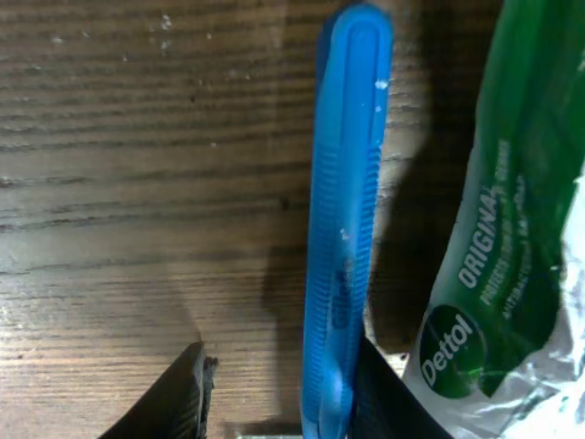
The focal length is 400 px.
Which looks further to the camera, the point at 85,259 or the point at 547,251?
the point at 85,259

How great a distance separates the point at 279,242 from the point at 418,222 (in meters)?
0.028

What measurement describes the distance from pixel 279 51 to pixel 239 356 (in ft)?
0.227

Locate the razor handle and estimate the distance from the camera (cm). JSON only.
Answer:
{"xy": [349, 207], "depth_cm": 6.4}

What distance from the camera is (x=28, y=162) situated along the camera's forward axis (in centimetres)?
7.1

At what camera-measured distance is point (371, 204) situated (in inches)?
2.57

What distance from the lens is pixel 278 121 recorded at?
0.071m

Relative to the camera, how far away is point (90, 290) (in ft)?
0.278

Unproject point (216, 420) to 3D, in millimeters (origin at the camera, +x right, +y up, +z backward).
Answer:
(-21, -55, -106)

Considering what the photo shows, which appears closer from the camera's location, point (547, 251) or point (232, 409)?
point (547, 251)

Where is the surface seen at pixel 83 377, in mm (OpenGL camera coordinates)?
(-53, -40, -97)

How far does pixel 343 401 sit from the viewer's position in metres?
0.080

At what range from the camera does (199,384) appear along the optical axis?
0.077m

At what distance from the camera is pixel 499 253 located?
6.4 centimetres

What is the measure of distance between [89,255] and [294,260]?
0.044 meters

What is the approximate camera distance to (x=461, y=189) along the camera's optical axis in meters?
0.079

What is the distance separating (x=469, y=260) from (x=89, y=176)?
71 mm

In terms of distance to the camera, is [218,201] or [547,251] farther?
[218,201]
